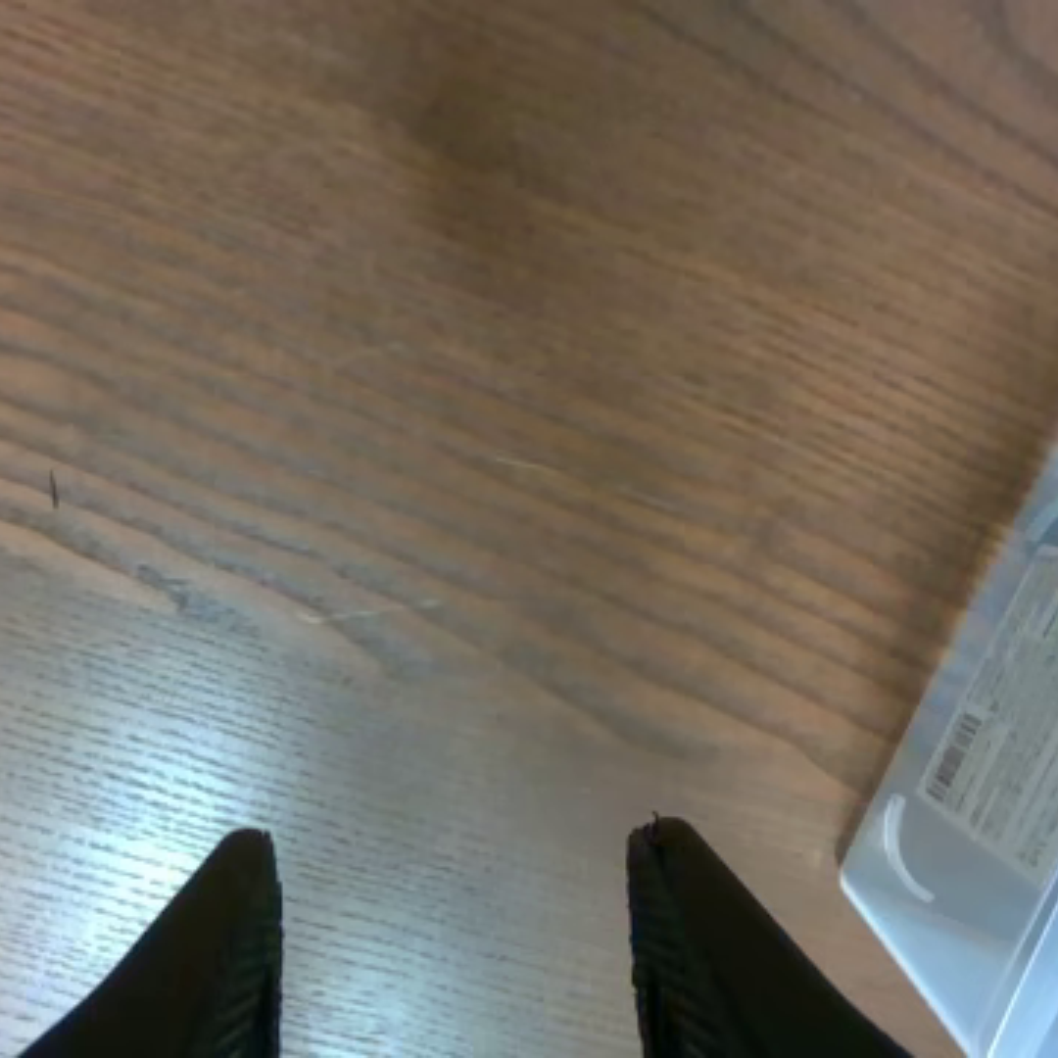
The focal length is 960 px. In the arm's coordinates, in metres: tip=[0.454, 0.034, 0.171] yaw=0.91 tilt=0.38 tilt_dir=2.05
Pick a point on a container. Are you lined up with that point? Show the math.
Container: pixel (1047, 941)
Going straight down, the gripper lands at: (394, 578)
Offset right in the image ≈ 0.138 m
Offset up in the image ≈ -0.066 m
Image right, in the arm's axes = (cos(yaw), sin(yaw)) = (cos(0.91), sin(0.91)) = (0.614, 0.790)
Image up, in the arm's axes = (-sin(yaw), cos(yaw)) = (-0.790, 0.614)
Move = offset right × image right + offset up × image up = 0.138 × (0.614, 0.790) + (-0.066) × (-0.790, 0.614) = (0.137, 0.068) m
Goal = tip + move = (0.454, 0.034) + (0.137, 0.068) = (0.591, 0.102) m
Length of the move = √(0.137² + 0.068²) = 0.153 m
Lined up (within 0.02 m)? 0.153 ≥ 0.02, so no
